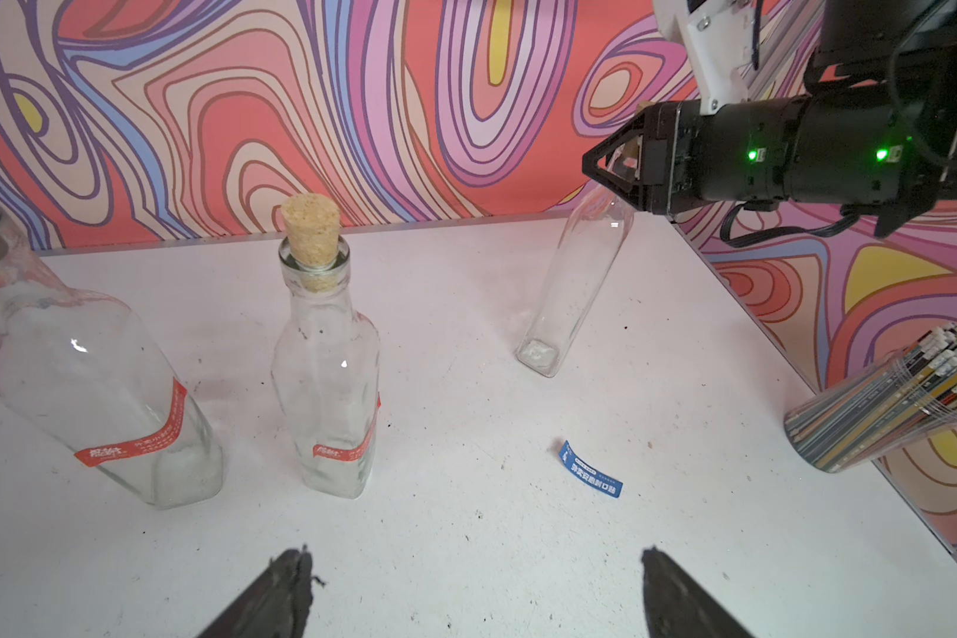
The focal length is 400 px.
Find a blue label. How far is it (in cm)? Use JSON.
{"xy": [591, 478], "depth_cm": 43.0}
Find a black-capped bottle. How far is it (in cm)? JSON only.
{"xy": [84, 380], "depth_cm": 19.8}
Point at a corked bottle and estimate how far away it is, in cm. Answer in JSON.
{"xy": [325, 380], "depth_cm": 22.1}
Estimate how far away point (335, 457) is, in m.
0.286
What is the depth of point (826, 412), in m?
0.481
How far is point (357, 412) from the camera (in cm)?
25.2
